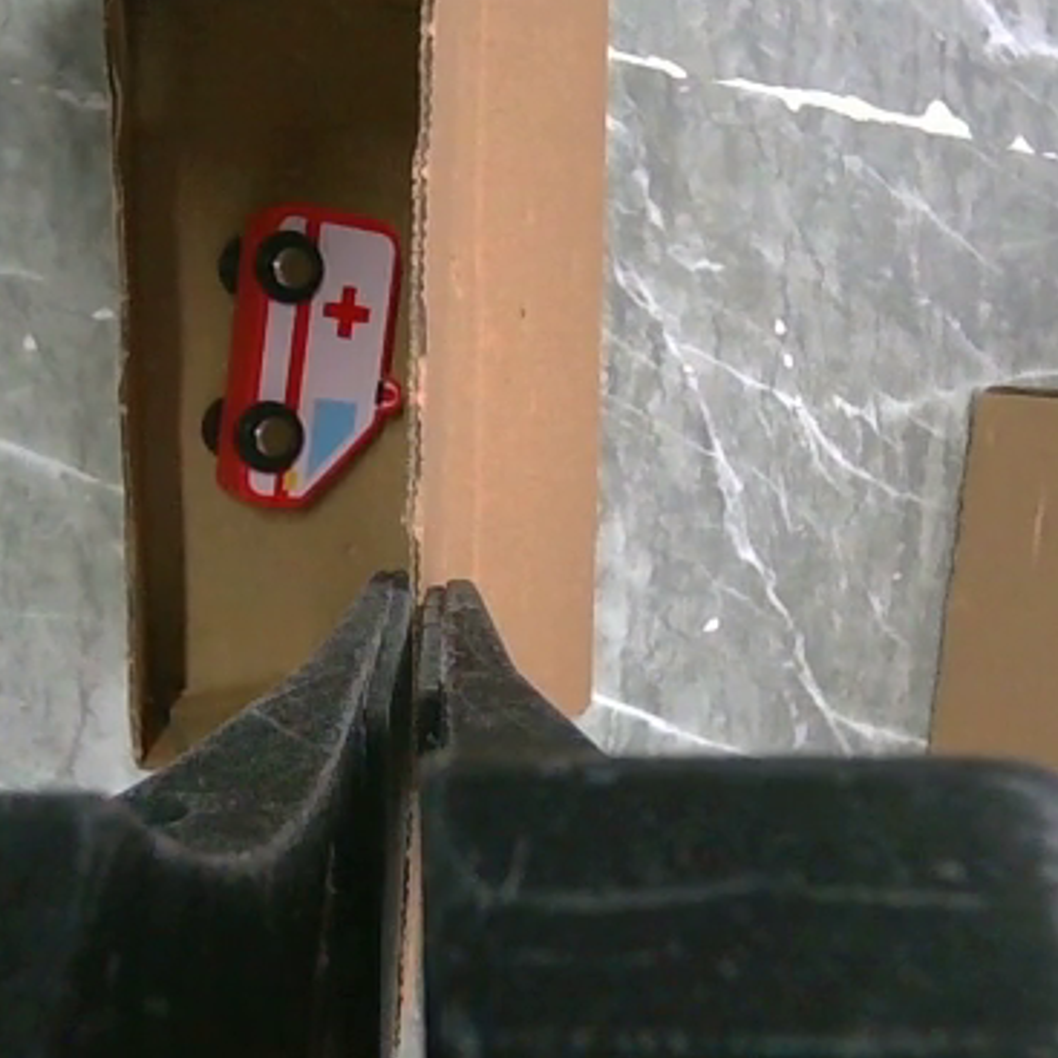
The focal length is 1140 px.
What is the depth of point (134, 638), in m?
0.265
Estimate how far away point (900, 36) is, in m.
0.353
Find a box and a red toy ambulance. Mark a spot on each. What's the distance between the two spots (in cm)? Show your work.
Box: at (399, 70), depth ≈ 27.9 cm
Red toy ambulance: at (315, 278), depth ≈ 26.5 cm
Offset across the image ≈ 5.7 cm
Depth offset = 27.9 - 26.5 = 1.4 cm
Distance = √(offset across the image² + depth offset²) = √(5.7² + 1.4²) = 5.9 cm
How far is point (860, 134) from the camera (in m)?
0.351
